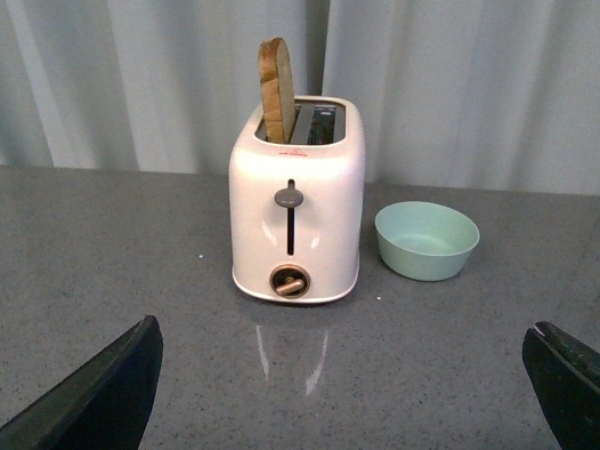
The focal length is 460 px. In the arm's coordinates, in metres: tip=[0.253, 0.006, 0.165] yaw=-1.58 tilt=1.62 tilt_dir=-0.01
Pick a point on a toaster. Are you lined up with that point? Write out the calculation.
Toaster: pixel (297, 190)
Going straight down, the gripper lands: below the picture
Offset right in the picture ≈ -0.008 m
Offset up in the picture ≈ 0.284 m
Picture right, in the arm's axes = (cos(yaw), sin(yaw)) = (cos(-1.58), sin(-1.58)) = (-0.009, -1.000)
Picture up, in the arm's axes = (-sin(yaw), cos(yaw)) = (1.000, -0.009)
Move = offset right × picture right + offset up × picture up = -0.008 × (-0.009, -1.000) + 0.284 × (1.000, -0.009) = (0.284, 0.005) m
Target = tip + move = (0.253, 0.006) + (0.284, 0.005) = (0.537, 0.011) m
Distance to move = √(0.284² + 0.005²) = 0.284 m
Lined up (within 0.02 m)? 0.284 ≥ 0.02, so no
